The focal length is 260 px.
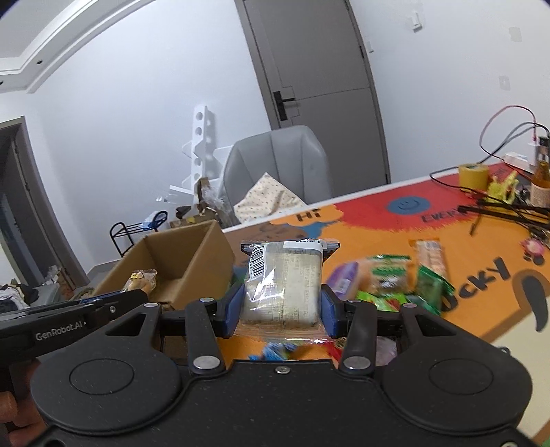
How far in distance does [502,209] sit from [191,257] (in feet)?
1.943

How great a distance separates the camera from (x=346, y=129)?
1.905m

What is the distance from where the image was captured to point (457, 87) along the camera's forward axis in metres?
0.807

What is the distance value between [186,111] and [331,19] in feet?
4.528

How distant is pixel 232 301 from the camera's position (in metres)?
0.112

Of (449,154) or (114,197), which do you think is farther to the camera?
(114,197)

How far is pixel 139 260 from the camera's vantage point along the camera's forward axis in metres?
0.394

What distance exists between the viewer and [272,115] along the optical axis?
1.843 m

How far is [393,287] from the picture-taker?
27.9 centimetres

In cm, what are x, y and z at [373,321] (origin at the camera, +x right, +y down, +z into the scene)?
(3.1, 3.2, 7.9)

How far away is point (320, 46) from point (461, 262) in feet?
6.398

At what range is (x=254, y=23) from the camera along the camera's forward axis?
1.512 m

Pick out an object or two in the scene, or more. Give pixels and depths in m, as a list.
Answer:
- barcode (257, 261): 0.145 m
- yellow tape roll (473, 174): 0.439 m
- purple packet (344, 279): 0.299 m
- orange bar (430, 258): 0.296 m
- box (179, 265): 0.439 m

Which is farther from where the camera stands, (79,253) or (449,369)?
(79,253)

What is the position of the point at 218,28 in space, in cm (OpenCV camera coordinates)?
(-49.9, -154.7, 151.6)

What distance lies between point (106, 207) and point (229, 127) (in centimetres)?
145.2

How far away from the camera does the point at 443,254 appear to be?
0.327 m

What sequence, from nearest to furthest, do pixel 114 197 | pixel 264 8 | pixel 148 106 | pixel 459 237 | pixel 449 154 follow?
pixel 459 237 → pixel 449 154 → pixel 264 8 → pixel 148 106 → pixel 114 197
